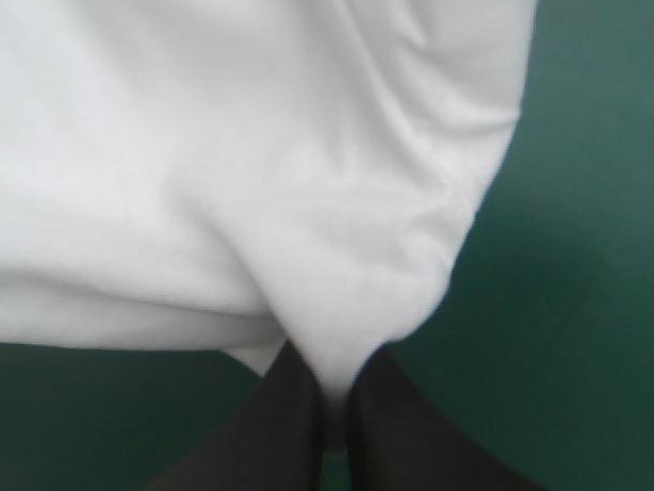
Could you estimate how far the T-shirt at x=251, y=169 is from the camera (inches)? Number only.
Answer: 4.8
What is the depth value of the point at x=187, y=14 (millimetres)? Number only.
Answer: 112
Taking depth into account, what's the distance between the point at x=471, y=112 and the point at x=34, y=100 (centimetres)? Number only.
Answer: 10.2
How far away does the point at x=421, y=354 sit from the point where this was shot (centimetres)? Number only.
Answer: 14.1
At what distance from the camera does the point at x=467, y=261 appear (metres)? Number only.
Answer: 0.130
